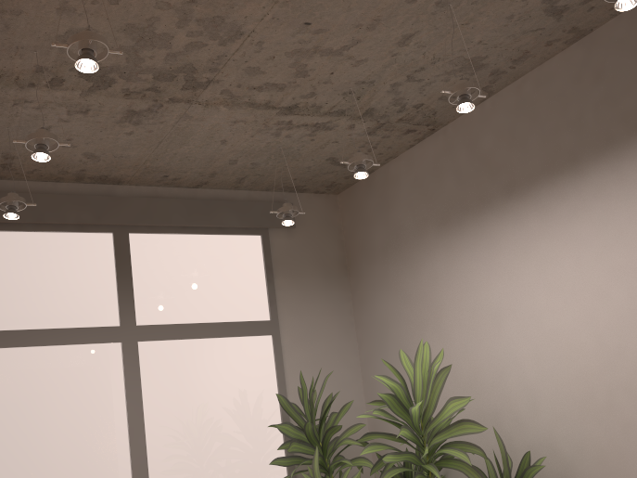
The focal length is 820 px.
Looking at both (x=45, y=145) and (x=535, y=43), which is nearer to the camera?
(x=45, y=145)

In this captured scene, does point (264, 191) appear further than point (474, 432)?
Yes

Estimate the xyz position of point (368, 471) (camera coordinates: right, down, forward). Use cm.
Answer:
(34, 158, 549)

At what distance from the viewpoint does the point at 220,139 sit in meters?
4.67

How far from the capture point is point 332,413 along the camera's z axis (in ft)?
16.6

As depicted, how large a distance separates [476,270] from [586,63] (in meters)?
1.26

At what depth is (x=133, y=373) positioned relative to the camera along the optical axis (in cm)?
489

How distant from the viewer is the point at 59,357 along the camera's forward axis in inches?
186

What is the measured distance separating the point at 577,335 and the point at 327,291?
2114 mm

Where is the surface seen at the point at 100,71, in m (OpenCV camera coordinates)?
(-0.98, -0.74, 3.71)

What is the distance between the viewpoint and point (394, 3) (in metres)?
3.46

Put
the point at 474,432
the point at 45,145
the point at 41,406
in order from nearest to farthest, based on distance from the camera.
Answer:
the point at 45,145
the point at 474,432
the point at 41,406

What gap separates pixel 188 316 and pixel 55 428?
42.2 inches

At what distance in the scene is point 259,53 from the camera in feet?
12.2

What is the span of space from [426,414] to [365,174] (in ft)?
3.96

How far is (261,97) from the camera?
4.19 metres

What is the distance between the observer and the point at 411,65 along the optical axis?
159 inches

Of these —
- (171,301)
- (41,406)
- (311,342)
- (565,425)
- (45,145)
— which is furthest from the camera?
(311,342)

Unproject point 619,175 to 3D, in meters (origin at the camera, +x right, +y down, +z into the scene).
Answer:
(1.37, -0.28, 3.78)

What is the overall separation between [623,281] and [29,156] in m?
3.17

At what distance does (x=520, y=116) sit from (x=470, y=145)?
1.35 feet

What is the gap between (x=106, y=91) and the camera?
3.90 metres

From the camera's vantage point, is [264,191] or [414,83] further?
[264,191]
